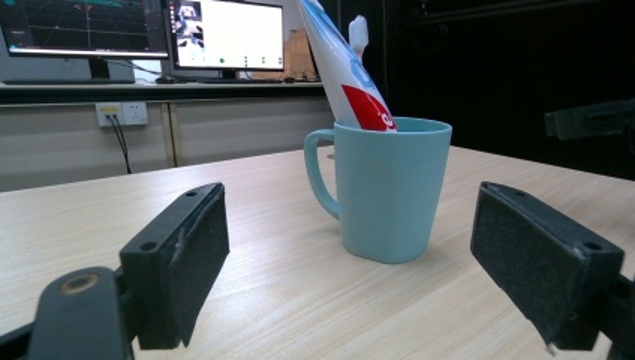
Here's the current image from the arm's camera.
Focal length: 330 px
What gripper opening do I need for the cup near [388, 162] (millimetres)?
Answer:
I'd estimate 105 millimetres.
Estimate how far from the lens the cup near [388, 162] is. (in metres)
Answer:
0.22 metres, roughly.
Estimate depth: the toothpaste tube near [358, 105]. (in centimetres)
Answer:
It's roughly 24 centimetres from the lens.
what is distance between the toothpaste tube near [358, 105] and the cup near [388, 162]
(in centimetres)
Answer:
That's roughly 5 centimetres.
